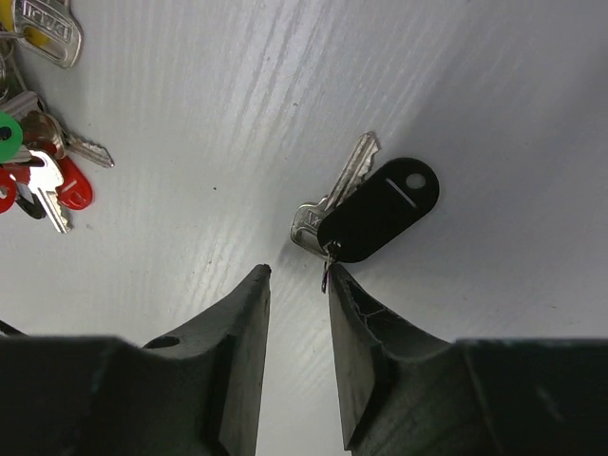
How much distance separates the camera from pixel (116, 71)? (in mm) 135mm
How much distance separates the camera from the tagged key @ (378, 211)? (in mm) 127mm
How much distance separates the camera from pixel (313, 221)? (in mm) 141mm
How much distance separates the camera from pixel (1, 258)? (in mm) 233mm
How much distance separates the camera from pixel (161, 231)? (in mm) 171mm
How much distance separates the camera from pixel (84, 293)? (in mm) 222mm
